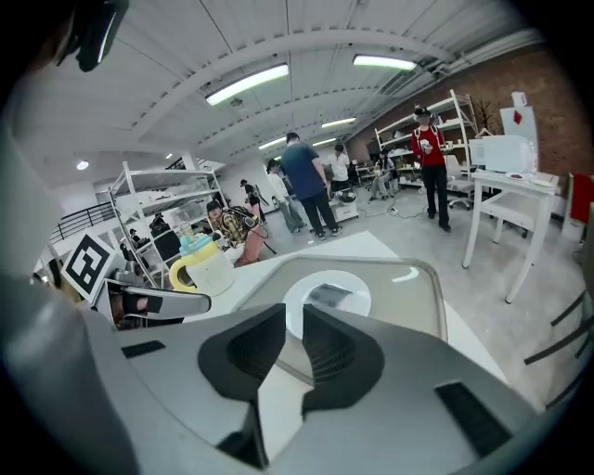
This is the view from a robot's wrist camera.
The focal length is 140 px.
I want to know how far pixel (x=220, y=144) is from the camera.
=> 3.29 m
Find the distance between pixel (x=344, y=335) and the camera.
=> 0.06 m
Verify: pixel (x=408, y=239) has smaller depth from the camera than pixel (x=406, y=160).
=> yes
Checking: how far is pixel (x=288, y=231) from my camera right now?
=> 3.10 m
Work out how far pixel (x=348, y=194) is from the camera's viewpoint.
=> 2.25 m
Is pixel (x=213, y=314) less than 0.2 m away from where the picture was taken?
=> no
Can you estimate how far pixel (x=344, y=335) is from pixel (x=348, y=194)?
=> 2.47 m
